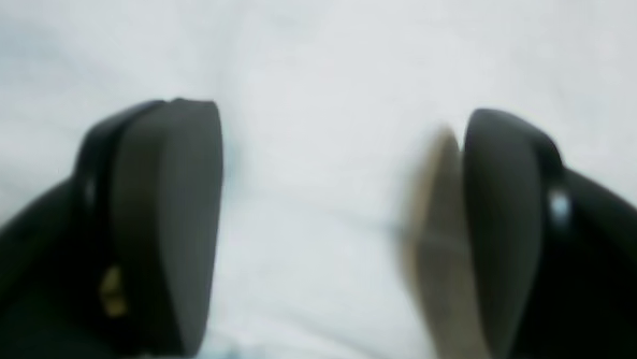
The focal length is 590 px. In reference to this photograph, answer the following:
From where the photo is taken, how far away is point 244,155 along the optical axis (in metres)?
0.13

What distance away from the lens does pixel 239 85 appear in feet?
0.44

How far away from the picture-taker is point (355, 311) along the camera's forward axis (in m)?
0.13

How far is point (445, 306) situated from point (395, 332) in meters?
0.01

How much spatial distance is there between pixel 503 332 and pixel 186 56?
0.09 metres

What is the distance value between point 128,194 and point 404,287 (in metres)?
0.07

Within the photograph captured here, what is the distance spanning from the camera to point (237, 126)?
0.13 m

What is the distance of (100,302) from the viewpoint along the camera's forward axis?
0.09m

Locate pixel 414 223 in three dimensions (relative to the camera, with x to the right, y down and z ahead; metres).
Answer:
(0.021, 0.010, 0.131)

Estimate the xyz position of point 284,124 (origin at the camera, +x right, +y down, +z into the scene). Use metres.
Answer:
(-0.008, -0.012, 0.134)

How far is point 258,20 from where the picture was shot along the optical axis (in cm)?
13.5

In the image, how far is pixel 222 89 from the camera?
0.13m

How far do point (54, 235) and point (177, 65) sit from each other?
65 millimetres

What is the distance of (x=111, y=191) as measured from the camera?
0.08 metres

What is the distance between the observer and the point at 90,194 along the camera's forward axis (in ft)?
0.27

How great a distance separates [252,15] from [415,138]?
0.05 m

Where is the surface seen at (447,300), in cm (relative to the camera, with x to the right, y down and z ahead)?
(2.8, 2.7, 12.8)
